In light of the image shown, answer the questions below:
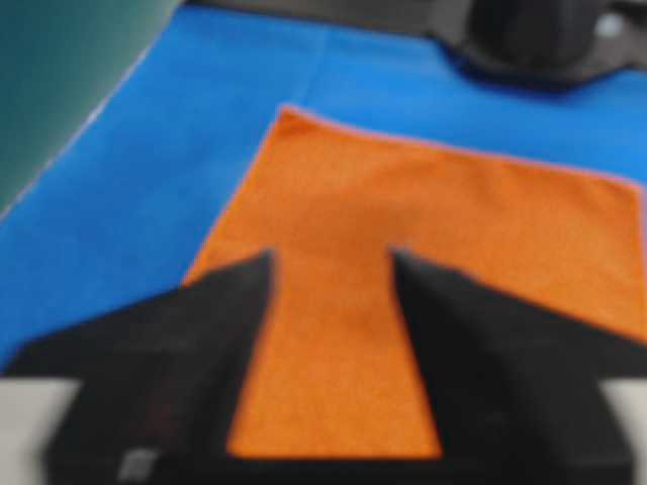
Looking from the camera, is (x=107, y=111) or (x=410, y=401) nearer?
(x=410, y=401)

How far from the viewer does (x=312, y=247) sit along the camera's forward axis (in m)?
0.43

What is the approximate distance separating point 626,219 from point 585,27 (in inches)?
8.55

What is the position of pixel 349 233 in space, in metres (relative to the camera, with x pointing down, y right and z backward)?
(-0.003, 0.026, -0.443)

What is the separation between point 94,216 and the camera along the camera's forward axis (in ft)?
1.48

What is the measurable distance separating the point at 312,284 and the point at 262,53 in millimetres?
292

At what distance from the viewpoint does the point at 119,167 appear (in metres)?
0.49

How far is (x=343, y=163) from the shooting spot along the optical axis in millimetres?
497

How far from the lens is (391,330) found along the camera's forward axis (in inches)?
15.20

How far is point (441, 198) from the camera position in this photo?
1.550 ft

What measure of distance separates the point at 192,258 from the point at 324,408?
14.0 centimetres

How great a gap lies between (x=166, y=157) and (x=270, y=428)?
0.24 m

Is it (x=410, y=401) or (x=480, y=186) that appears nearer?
(x=410, y=401)

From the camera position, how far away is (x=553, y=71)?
23.03 inches

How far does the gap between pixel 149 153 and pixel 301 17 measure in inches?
10.07

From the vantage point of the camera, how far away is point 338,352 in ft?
1.23

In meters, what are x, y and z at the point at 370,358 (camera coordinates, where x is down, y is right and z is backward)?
(0.069, 0.034, -0.373)

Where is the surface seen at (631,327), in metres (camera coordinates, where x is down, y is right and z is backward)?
(0.055, 0.197, -0.394)

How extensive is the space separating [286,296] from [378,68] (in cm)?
28.7

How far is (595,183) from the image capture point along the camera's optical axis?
0.49m

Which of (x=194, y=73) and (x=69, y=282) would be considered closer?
(x=69, y=282)
